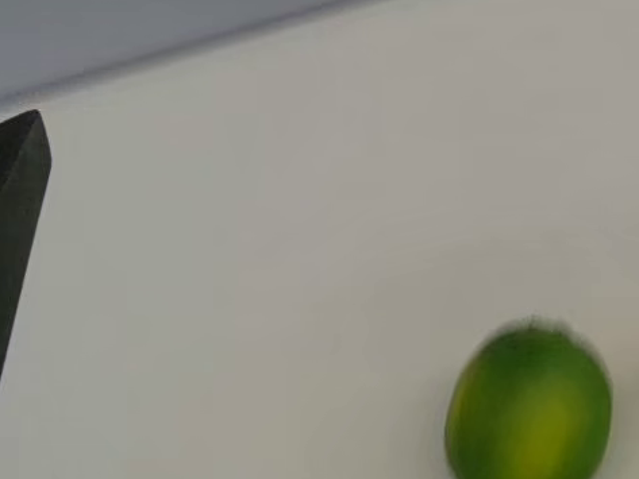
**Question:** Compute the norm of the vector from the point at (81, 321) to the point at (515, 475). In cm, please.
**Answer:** roughly 26.7 centimeters

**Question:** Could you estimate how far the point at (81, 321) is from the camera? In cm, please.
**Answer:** 50.5 centimeters, roughly.

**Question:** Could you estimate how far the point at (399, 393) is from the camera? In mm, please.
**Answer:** That's 437 millimeters.

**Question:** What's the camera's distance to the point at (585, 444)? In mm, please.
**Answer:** Maybe 353 millimeters.

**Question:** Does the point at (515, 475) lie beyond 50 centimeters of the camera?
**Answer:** no

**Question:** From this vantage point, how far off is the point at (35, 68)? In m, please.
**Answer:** 0.553 meters, roughly.

